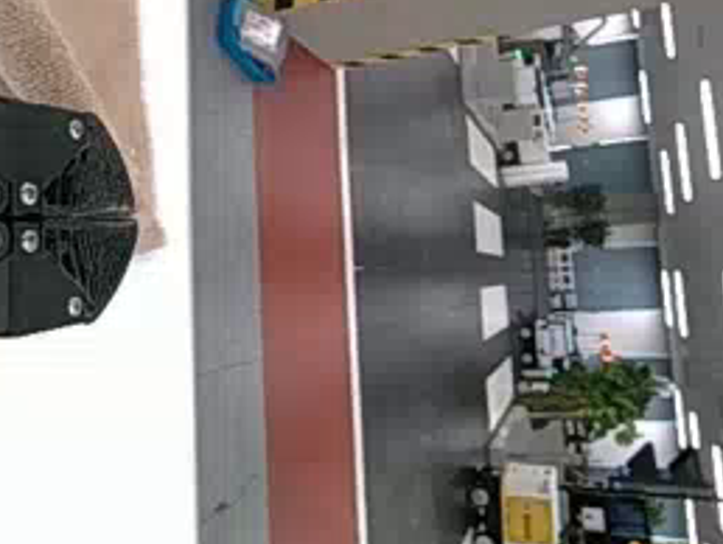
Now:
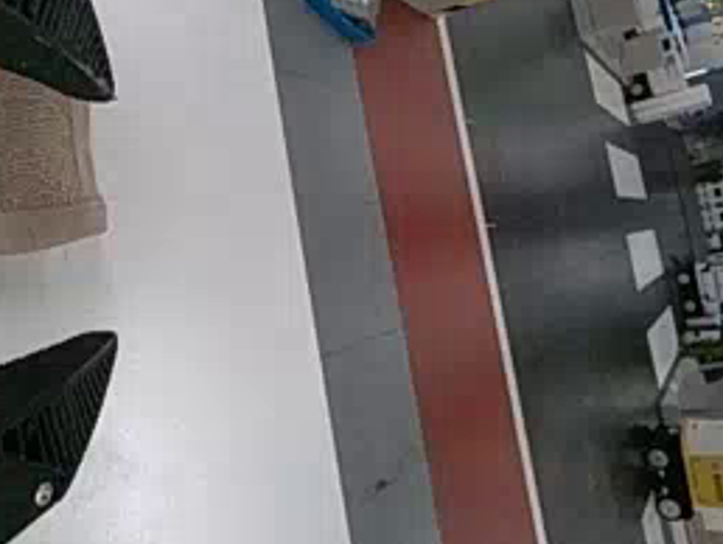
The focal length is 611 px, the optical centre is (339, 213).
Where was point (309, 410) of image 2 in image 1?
[184, 446]
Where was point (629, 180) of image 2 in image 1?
[489, 238]
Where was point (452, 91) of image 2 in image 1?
[341, 138]
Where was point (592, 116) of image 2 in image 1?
[465, 175]
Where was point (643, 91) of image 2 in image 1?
[512, 157]
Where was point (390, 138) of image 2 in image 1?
[277, 177]
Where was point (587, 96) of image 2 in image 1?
[463, 157]
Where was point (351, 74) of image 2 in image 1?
[249, 112]
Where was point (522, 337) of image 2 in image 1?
[373, 376]
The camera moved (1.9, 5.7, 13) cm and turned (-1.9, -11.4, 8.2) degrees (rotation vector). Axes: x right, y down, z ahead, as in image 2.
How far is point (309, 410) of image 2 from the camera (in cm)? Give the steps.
Same point in image 1: (184, 446)
Lens distortion: small
With the camera's turn undone = (184, 446) rotated by (1.9, 11.4, -8.2) degrees = (341, 428)
Parallax in x = 341 - 309 = 32 px
Pixels from centre = 341 - 339 = 2 px
Depth = (focal length * move right - pixels from centre * move ahead) / parallax = (611 * 1.9 - 2 * 13) / 32 = (1160.9 - 26) / 32 = 1134.9 / 32 = 35.5 cm
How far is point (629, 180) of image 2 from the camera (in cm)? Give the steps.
Same point in image 1: (489, 238)
Lens distortion: small
With the camera's turn undone = (489, 238) rotated by (1.9, 11.4, -8.2) degrees = (627, 186)
Parallax in y = 186 - 180 = 6 px, too small to triangulate
Estimated depth: about 669.8 cm
